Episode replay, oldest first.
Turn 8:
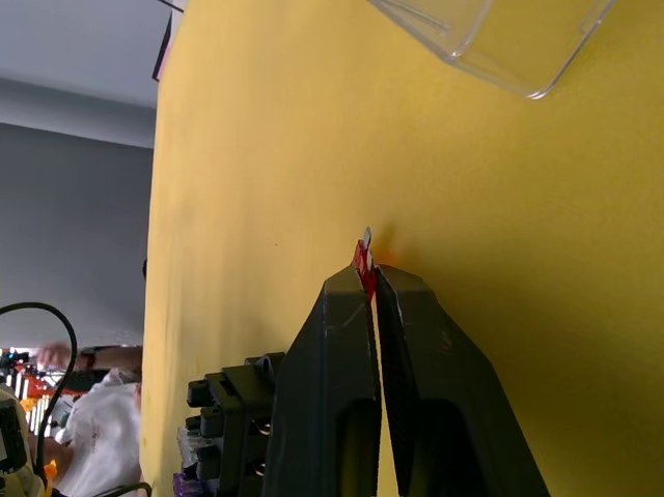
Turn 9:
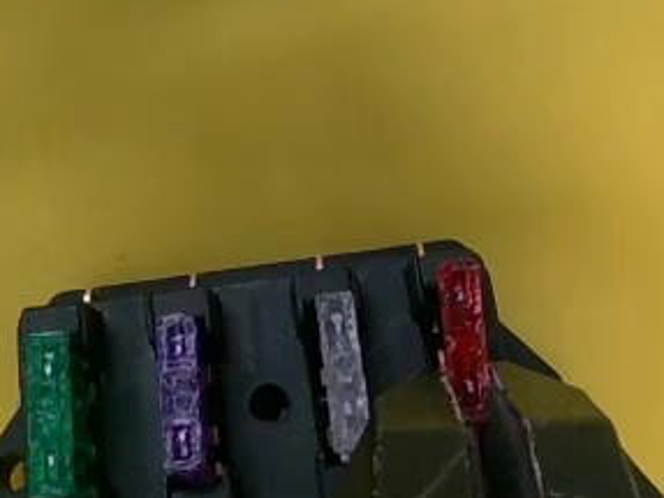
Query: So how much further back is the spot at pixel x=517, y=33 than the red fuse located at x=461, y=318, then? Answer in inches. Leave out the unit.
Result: 2.1
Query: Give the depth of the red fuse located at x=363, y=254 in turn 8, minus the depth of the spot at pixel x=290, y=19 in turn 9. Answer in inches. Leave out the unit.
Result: -1.9
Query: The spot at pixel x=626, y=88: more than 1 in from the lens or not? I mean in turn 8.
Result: Yep
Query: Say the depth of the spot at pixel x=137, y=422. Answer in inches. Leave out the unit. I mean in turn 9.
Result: 4.5
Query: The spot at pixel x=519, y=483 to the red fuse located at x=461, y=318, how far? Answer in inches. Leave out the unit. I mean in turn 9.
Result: 1.2
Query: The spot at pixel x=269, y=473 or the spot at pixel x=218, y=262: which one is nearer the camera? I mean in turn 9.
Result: spot at pixel x=269, y=473
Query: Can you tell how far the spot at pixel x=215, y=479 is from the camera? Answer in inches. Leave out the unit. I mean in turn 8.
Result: 5.5
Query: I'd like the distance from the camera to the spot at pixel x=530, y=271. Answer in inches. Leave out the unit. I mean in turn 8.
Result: 2.9
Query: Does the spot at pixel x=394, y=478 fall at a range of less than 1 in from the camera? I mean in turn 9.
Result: Nope
